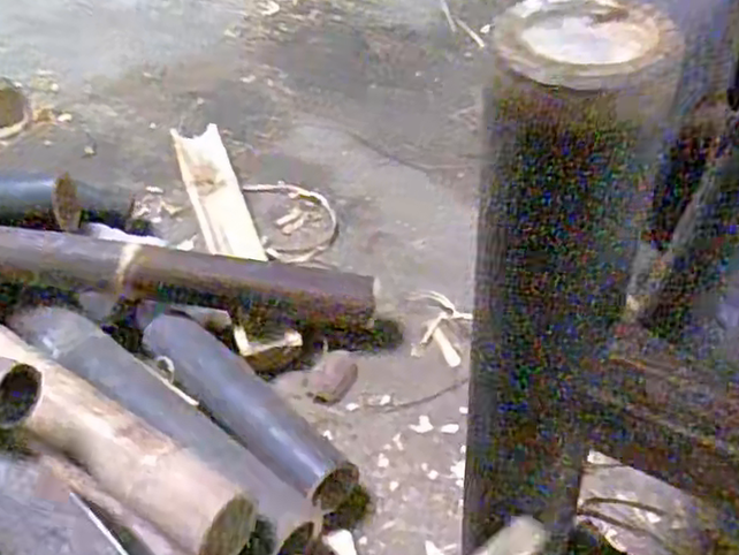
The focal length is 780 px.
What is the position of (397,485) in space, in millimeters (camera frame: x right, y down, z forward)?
(26, 194, 723)

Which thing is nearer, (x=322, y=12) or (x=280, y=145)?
(x=280, y=145)

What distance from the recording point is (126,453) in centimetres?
60.8

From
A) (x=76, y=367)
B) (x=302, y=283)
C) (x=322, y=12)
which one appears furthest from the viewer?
(x=322, y=12)

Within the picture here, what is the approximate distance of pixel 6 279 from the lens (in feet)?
2.723

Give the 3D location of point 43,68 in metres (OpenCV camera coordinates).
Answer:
(-0.581, -0.372, 1.381)

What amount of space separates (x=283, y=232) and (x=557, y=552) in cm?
51.9

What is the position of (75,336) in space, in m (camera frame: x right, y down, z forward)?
(-0.304, 0.061, 0.802)

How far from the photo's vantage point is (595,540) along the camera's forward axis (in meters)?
0.631

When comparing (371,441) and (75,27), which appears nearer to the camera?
(371,441)

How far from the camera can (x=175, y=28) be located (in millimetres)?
1456

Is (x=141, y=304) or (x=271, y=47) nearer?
(x=141, y=304)

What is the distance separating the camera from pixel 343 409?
2.571 feet

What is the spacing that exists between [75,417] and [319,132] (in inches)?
26.65

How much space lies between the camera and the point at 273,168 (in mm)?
1089

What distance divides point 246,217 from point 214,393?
0.286 metres

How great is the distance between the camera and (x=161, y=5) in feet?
4.997

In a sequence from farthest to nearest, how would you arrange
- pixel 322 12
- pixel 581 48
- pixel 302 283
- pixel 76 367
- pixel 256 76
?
pixel 322 12 → pixel 256 76 → pixel 302 283 → pixel 76 367 → pixel 581 48

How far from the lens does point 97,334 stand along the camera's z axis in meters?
0.818

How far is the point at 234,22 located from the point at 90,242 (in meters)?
0.681

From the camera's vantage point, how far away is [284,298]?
0.834 meters

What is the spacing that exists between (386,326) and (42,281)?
0.382 m

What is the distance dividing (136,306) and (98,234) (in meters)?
0.168
